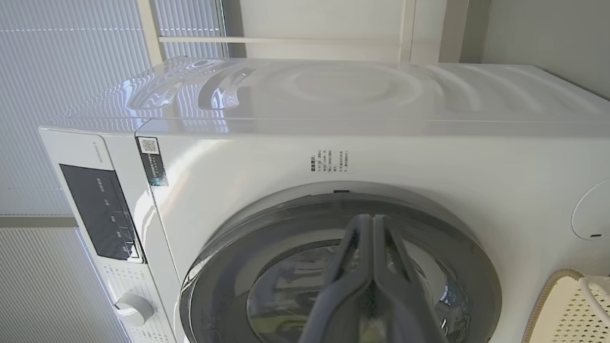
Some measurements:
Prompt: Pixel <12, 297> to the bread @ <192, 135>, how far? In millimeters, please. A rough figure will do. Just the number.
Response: Can't see any bread

Prompt: What distance separates pixel <484, 224> from the camera? In millimeters, please. A rough figure will do. Just the number.
Response: 442

Prompt: How far off is the control knob from whoever took this picture? In millimeters, please. A rough figure will do. Just the number.
Response: 562

Prompt: What depth does the camera see pixel <417, 199> at? In millimeters, please. A rough figure will do. Just the number.
Response: 410

